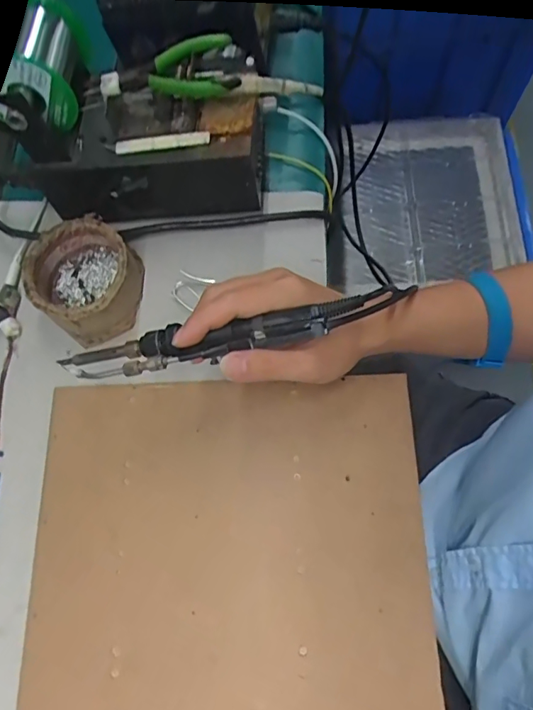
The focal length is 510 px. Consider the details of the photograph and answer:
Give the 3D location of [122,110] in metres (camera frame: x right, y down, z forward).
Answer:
(-0.112, -0.191, 0.400)

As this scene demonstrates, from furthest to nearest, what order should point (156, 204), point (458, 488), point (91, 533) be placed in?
1. point (458, 488)
2. point (156, 204)
3. point (91, 533)

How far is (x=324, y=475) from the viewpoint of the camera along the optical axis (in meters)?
0.382

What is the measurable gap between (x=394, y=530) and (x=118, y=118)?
0.373m

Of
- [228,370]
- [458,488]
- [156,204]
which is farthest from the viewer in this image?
[458,488]

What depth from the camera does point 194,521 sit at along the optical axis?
0.374 m

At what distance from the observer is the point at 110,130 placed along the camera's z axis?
399mm

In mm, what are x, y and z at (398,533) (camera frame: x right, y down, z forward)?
(93, 126, 363)

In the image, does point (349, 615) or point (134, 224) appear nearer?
point (349, 615)

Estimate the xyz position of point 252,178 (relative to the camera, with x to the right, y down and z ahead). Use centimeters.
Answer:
(-1.1, -13.8, 40.1)

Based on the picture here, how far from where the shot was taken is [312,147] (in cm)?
48.7

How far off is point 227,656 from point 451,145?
1117 mm

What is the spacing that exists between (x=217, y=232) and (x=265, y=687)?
0.340 m

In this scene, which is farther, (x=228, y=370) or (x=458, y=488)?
(x=458, y=488)

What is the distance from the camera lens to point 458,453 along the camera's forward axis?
0.542m

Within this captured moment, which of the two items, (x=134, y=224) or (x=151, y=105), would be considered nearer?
(x=151, y=105)

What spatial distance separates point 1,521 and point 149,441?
4.85 inches

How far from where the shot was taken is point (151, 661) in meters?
0.348

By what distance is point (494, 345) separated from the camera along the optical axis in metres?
0.417

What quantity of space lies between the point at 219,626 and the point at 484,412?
39.7cm

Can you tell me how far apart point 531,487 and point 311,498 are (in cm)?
15.6

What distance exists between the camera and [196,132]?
0.388 metres

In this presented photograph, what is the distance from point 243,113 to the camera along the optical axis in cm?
38.6
